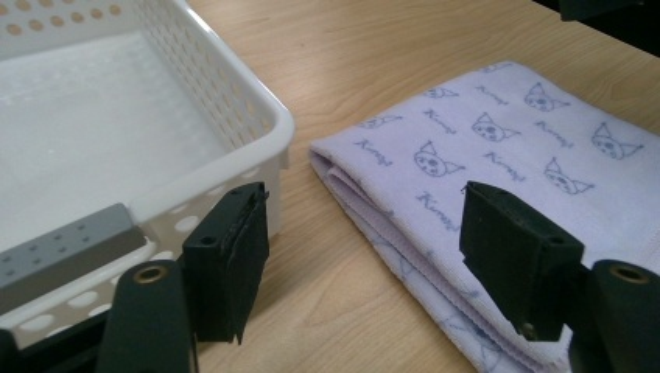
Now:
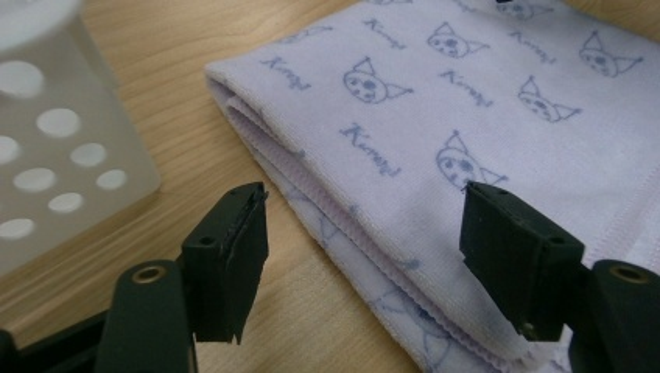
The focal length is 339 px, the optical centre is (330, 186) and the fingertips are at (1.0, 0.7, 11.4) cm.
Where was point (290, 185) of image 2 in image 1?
[376, 234]
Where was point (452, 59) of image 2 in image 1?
[492, 143]
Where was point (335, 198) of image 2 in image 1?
[416, 245]
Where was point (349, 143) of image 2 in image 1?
[423, 206]
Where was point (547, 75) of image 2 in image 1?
[566, 156]
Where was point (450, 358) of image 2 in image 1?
[501, 364]
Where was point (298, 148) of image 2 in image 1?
[388, 208]
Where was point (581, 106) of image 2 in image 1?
[594, 182]
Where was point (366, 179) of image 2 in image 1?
[437, 233]
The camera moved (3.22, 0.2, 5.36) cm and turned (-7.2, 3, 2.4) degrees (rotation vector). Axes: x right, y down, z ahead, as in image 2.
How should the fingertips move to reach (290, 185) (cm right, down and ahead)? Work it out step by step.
In image 1: (376, 234)
Lens distortion: small
Without the rotation = (376, 234) rotated by (7.2, -3, -2.4) degrees = (359, 189)
Disparity in x = 359 - 290 = 69 px
Pixels from centre = 359 - 330 = 29 px
Depth = (focal length · move right - pixels from centre · move ahead) / disparity = (339 · 3.22 - 29 · 5.36) / 69 = (1091.58 - 155.44) / 69 = 936.14 / 69 = 13.6 cm
Right of the camera = (x - centre x) · depth / focal length = (290 - 330) · 13.6 / 339 = -1.6 cm
Down from the camera = (y - centre y) · depth / focal length = (185 - 186) · 13.6 / 339 = 0.0 cm
From the fingertips = (right, down, depth) - fingertips = (-1.6, 0.0, 13.6) - (1.0, 0.7, 11.4) = (-2.6, -0.7, 2.2) cm
Would the fingertips close on that exact spot? no
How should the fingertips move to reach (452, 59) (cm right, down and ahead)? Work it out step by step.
In image 1: (492, 143)
Lens distortion: small
Without the rotation = (492, 143) rotated by (7.2, -3, -2.4) degrees = (472, 94)
Disparity in y = 94 - 59 = 35 px
Pixels from centre = 94 - 186 = -92 px
Depth = (focal length · move down - pixels from centre · move ahead) / disparity = (339 · 0.2 - (-92) · 5.36) / 35 = (67.8 - (-493.12)) / 35 = 560.92 / 35 = 16.0 cm
Right of the camera = (x - centre x) · depth / focal length = (452 - 330) · 16.0 / 339 = 5.8 cm
Down from the camera = (y - centre y) · depth / focal length = (59 - 186) · 16.0 / 339 = -6.0 cm
From the fingertips = (right, down, depth) - fingertips = (5.8, -6.0, 16.0) - (1.0, 0.7, 11.4) = (4.8, -6.7, 4.6) cm
Would the fingertips close on that exact spot? no
